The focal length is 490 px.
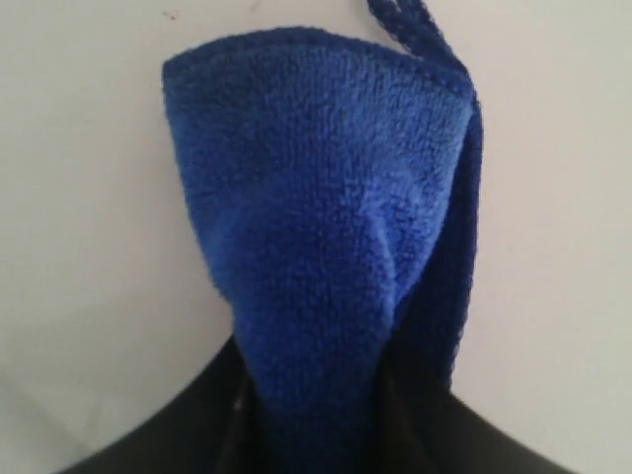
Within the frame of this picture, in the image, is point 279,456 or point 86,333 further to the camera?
point 86,333

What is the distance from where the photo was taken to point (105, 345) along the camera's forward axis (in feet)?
0.399

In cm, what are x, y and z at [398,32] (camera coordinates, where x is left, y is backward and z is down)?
(-2.3, -13.2, -5.0)

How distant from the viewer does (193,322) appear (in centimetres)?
12.5

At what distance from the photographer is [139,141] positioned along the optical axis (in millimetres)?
119

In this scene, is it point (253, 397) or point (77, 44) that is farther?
point (77, 44)

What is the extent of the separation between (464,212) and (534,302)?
1.35 inches

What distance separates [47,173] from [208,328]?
5.4 cm

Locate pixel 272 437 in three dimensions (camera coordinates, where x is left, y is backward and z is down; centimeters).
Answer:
(0.7, -8.5, 3.8)

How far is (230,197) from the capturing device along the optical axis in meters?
0.086

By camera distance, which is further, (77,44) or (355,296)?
(77,44)

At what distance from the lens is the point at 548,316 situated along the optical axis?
5.59 inches

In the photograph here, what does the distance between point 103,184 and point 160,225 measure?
16mm

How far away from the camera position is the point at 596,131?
140 millimetres

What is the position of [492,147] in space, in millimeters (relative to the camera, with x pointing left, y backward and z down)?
(-49, -136, -19)

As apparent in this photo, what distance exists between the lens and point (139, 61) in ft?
0.385

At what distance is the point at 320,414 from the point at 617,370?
0.110m

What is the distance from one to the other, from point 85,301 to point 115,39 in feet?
0.207

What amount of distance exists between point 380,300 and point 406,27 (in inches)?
3.19

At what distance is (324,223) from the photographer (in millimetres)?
82

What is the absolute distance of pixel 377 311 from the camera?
0.084 meters
